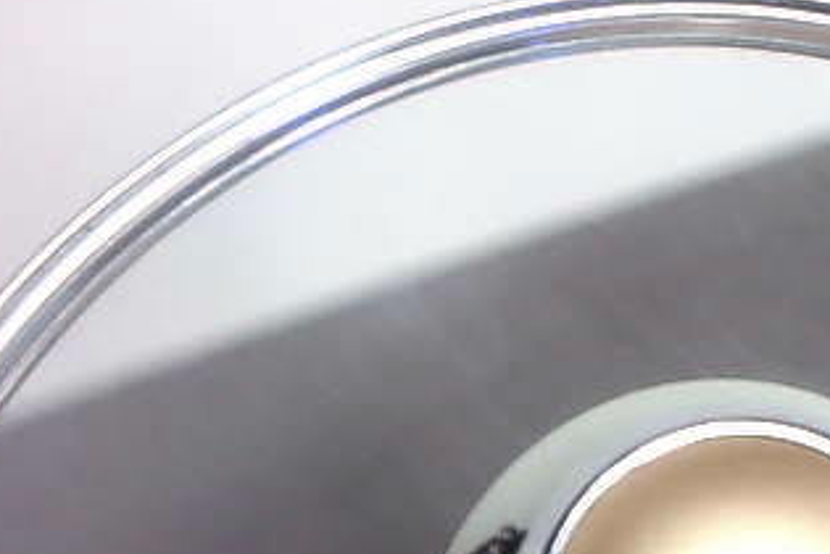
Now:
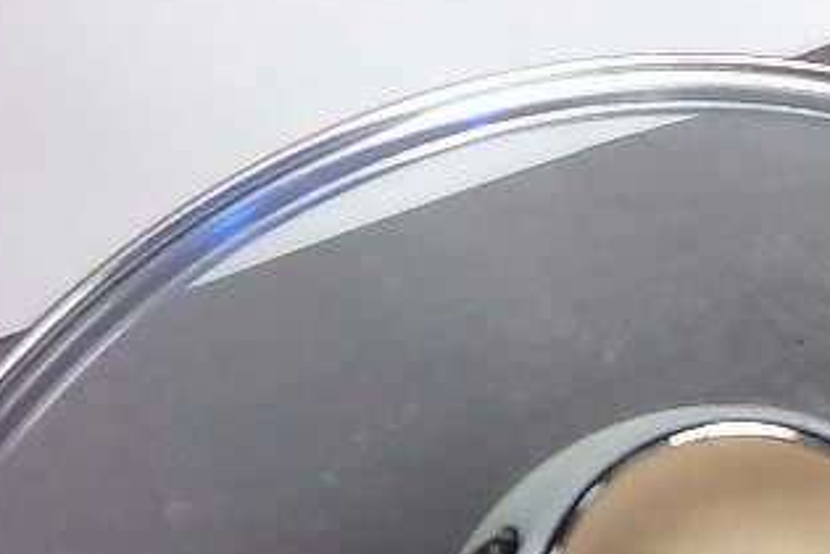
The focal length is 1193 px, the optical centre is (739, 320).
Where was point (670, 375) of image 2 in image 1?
hidden
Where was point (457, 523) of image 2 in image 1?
out of view
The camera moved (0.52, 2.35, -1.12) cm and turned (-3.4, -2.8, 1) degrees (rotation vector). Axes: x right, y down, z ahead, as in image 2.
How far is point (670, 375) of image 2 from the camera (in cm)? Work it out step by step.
Match in image 1: hidden, so can't triangulate
Depth by eye ≈ 63.6 cm
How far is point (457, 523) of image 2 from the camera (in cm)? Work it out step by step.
Match in image 1: out of view, so can't triangulate
Depth by eye ≈ 56.2 cm
